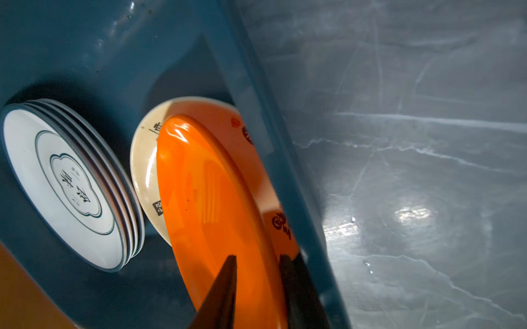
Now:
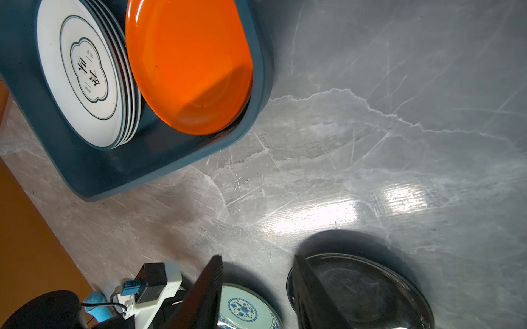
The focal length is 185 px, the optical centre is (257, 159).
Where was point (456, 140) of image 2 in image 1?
out of view
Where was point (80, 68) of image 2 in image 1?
[64, 180]
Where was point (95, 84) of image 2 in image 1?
[85, 201]
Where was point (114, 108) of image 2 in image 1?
[111, 226]
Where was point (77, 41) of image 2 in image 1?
[57, 154]
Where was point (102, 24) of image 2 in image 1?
[89, 160]
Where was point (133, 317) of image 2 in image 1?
out of view
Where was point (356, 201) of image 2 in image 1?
out of view
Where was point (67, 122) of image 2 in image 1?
[54, 230]
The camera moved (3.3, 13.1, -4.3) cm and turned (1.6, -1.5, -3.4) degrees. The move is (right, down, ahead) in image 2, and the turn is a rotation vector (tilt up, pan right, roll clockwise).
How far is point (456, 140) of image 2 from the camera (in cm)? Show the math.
Same point in image 1: out of view, so can't triangulate
Depth ~ 14.7 cm
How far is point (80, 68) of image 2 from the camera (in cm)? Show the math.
Same point in image 1: (64, 180)
Lens distortion: small, but non-square pixels can throw off triangulation
Depth ~ 25.2 cm
